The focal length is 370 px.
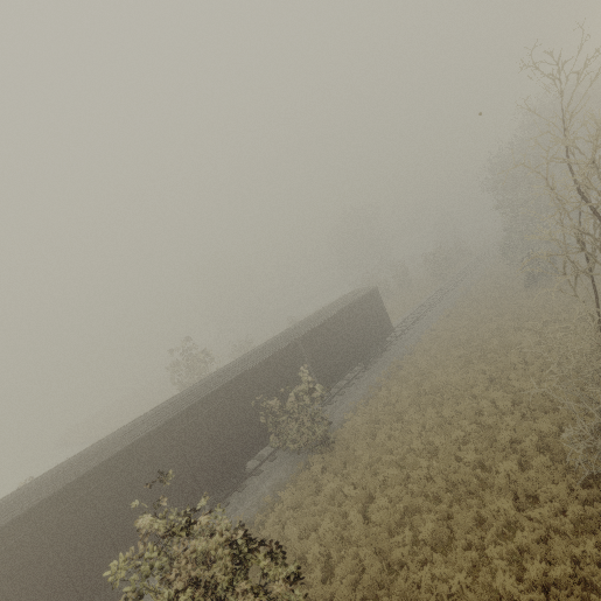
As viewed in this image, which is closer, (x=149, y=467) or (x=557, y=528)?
(x=557, y=528)

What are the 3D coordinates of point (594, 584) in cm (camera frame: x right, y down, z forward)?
(658, 633, 797)

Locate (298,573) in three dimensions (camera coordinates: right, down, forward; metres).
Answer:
(-0.01, 5.75, 8.00)

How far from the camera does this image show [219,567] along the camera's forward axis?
6.59 m

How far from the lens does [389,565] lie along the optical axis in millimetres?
10923

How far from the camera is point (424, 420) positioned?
17087mm

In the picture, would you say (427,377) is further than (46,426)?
No

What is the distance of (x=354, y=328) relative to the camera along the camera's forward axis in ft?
80.3

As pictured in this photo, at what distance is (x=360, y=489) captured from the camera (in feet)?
46.5

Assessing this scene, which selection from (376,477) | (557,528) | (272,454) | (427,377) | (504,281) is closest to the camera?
(557,528)

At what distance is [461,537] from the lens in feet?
34.3

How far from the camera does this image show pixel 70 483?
12.8 meters

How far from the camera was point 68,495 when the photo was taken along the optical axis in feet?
41.8

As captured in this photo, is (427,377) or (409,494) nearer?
(409,494)

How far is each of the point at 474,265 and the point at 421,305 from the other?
1285 centimetres

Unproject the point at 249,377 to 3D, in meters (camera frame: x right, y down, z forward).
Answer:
(-2.37, 3.71, 18.23)

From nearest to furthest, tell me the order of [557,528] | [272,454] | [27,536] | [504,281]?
[557,528], [27,536], [272,454], [504,281]
